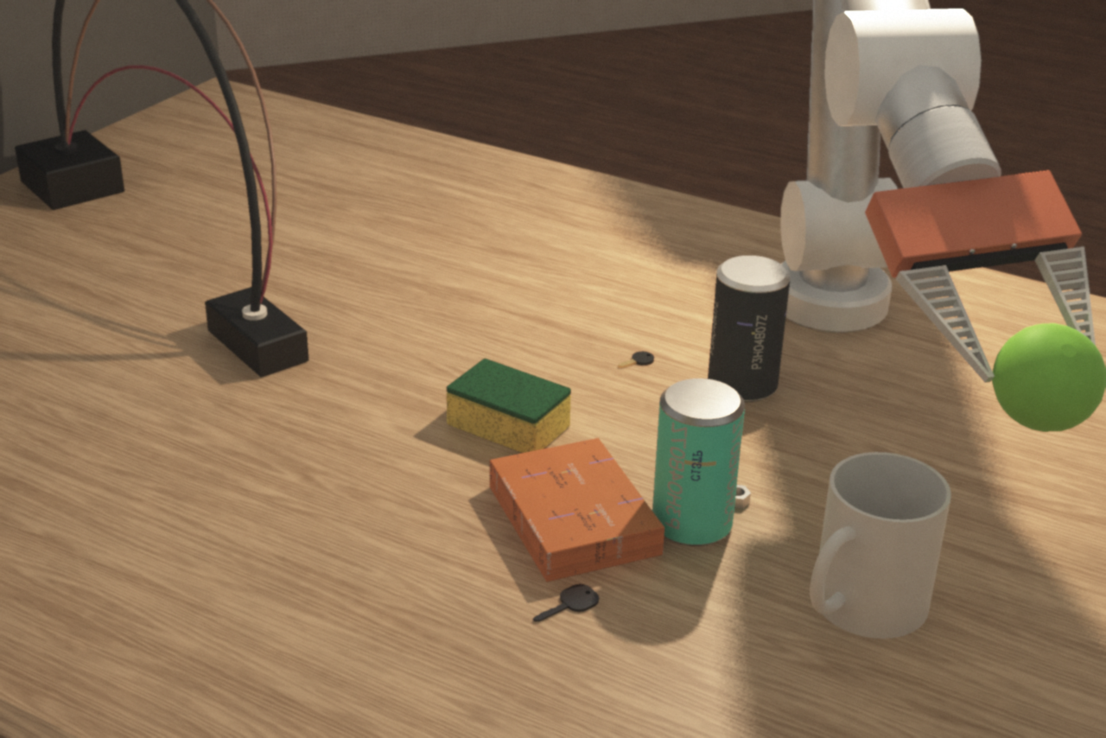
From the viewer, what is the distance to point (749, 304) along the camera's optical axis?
52.53 inches

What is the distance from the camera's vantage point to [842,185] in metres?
1.459

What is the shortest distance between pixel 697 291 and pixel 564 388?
29.8 cm

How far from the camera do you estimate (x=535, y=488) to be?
1221mm

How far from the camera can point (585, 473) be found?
1.240 metres

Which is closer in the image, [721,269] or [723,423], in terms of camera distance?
[723,423]

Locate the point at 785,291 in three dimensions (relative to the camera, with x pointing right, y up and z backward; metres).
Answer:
(0.206, 0.069, -1.342)

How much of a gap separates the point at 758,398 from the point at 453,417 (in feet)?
0.924

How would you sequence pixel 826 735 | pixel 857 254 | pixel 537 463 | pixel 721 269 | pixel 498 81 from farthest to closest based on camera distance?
pixel 498 81
pixel 857 254
pixel 721 269
pixel 537 463
pixel 826 735

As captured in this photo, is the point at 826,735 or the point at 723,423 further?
the point at 723,423

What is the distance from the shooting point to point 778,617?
113.6cm

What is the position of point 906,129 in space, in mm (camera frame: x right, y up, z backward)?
(270, 183, -1150)

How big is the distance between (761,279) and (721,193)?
193.7 cm

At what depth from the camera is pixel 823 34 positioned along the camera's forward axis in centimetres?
142.9

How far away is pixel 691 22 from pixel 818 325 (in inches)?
112.63

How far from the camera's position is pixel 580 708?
3.444 ft

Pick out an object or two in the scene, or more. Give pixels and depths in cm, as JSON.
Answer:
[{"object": "box", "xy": [575, 509], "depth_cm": 119.8}]

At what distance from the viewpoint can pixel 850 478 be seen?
1.138 meters
